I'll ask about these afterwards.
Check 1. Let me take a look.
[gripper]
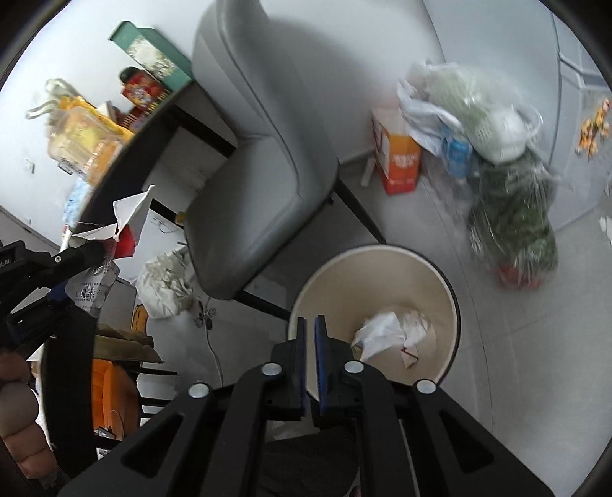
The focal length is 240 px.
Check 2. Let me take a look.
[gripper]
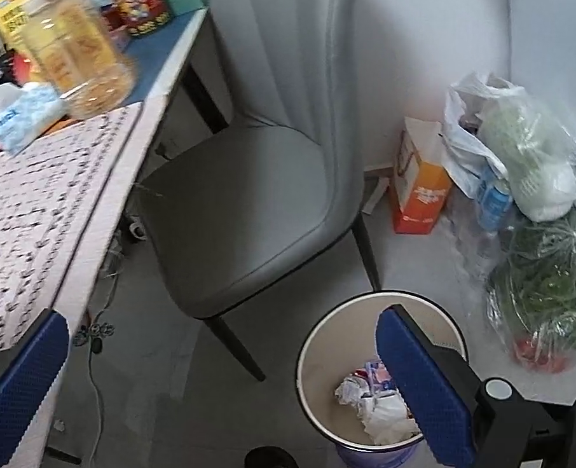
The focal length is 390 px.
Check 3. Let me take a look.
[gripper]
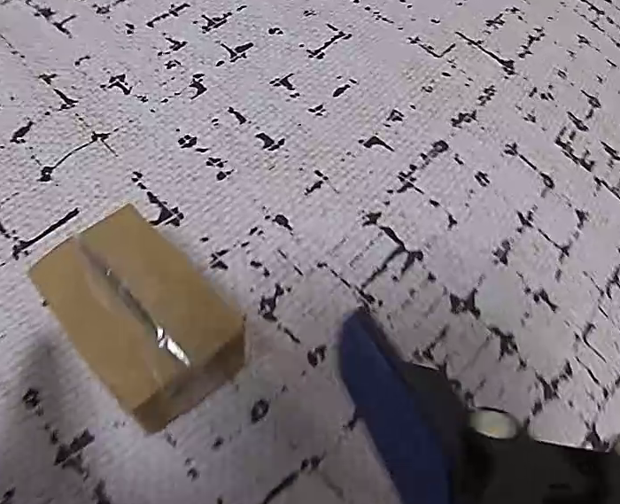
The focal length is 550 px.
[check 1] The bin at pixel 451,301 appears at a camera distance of twenty-four centimetres.
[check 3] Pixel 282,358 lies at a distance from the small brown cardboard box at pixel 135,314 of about five centimetres.
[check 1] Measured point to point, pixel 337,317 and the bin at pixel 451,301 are twenty-four centimetres apart.
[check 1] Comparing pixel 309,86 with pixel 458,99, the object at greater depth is pixel 309,86.
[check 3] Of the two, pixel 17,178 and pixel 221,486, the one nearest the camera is pixel 221,486.
